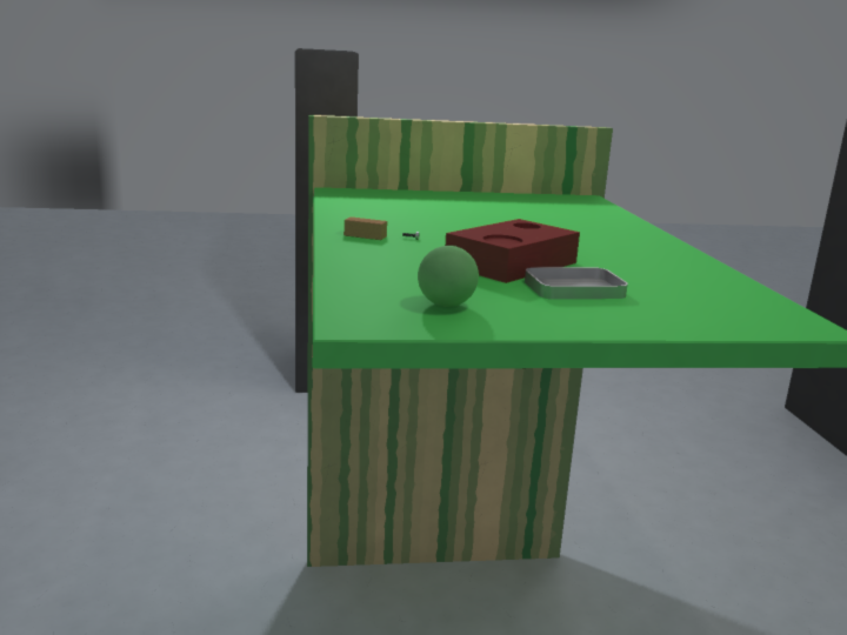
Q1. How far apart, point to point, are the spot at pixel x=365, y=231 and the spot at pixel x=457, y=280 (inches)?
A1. 13.9

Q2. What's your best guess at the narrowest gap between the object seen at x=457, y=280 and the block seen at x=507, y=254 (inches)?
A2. 3.6

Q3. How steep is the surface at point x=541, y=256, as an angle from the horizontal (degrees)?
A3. 90

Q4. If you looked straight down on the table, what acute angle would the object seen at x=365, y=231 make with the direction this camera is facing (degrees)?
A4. 74

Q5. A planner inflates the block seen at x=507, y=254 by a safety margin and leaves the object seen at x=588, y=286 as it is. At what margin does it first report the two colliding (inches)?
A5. 0.3

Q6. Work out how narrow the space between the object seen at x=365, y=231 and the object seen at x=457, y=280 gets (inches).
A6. 10.7

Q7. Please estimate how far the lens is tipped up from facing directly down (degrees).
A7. 71

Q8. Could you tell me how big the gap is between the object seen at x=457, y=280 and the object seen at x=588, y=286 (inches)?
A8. 3.6

